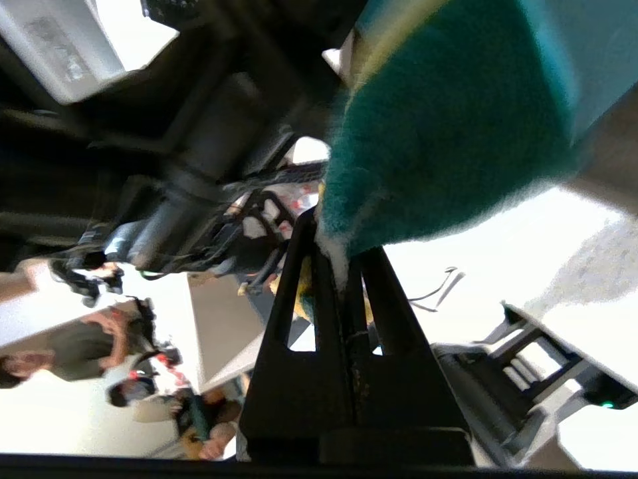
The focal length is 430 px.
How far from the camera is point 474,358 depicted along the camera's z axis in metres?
0.78

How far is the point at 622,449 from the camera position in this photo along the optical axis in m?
0.99

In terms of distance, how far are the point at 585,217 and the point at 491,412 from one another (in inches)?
15.50

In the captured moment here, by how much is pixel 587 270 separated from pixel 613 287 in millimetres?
16

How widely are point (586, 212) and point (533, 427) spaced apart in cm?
50.2

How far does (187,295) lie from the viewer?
1569mm

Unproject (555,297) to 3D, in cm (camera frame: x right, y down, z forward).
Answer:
(15.5, 3.8, 29.2)

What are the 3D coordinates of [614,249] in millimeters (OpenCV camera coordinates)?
(165, 5, 251)

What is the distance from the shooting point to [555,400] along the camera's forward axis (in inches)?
35.65

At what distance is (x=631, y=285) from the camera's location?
250 millimetres

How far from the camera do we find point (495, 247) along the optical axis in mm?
317

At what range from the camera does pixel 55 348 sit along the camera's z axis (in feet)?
7.56

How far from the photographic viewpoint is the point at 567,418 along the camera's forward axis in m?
1.07

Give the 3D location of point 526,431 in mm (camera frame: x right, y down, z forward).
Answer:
(275, 256, 588)

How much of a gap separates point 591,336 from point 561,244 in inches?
2.43

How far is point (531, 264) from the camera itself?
298mm

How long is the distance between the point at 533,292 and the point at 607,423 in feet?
3.09

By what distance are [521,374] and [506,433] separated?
1.266 feet
